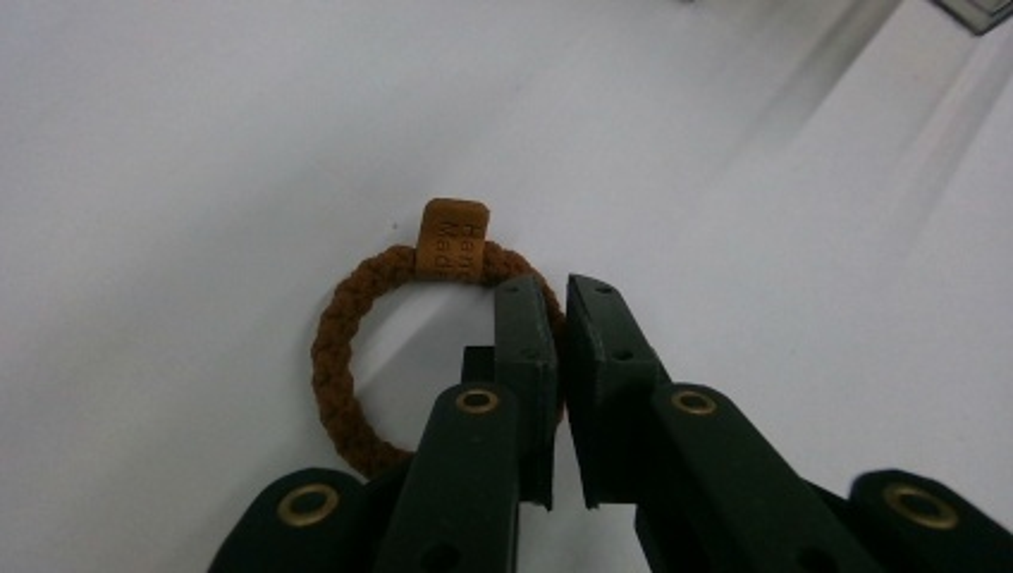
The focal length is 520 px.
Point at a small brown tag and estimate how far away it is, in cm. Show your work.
Position in the image: (455, 239)
Endpoints: (420, 236), (484, 243)
Size in pixels = √((484 − 420)² + (243 − 236)²) = 64 px
True size ≈ 1.2 cm
Depth = focal length × true size ÷ size in pixels = 520 × 1.2 ÷ 64 = 9.8 cm
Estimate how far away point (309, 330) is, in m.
0.115
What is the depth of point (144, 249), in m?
0.115
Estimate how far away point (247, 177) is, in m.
0.123
